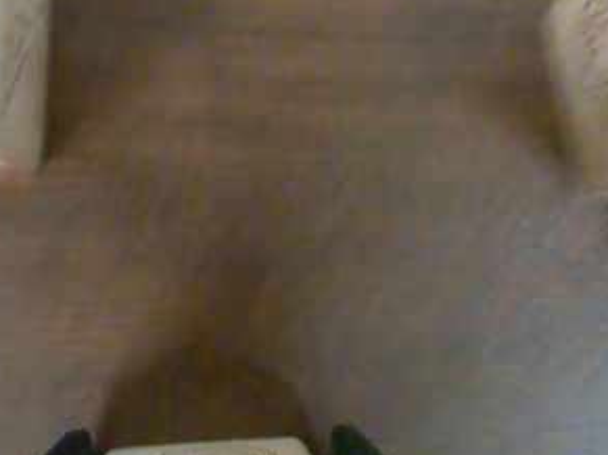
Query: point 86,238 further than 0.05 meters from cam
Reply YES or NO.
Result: YES.
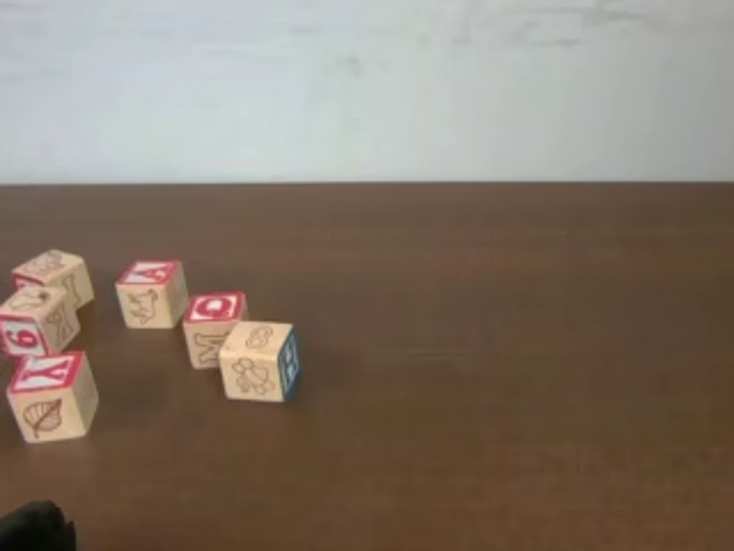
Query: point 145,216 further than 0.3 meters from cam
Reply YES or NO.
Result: YES.
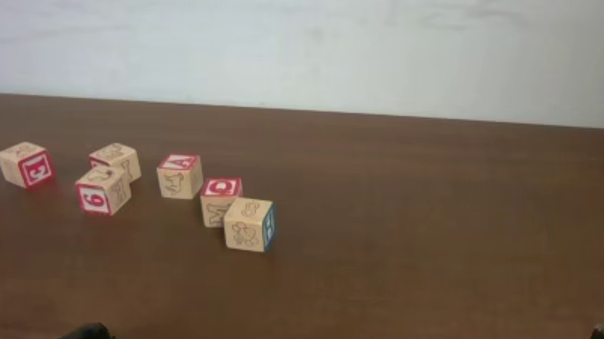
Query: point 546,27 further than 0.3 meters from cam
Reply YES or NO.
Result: YES.
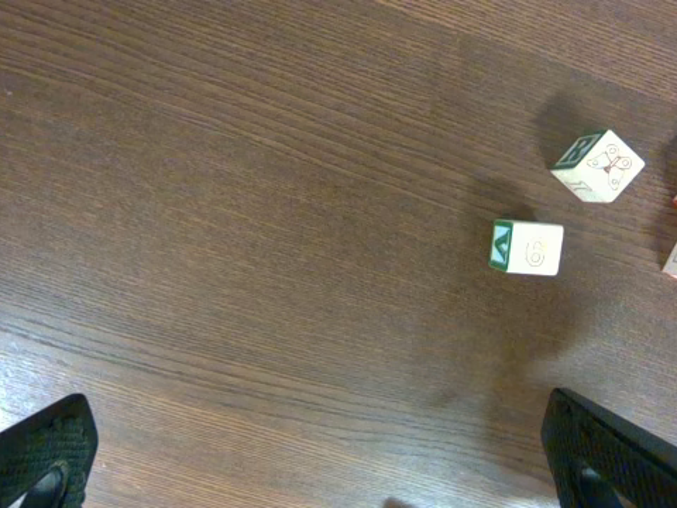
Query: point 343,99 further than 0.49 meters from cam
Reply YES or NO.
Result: NO.
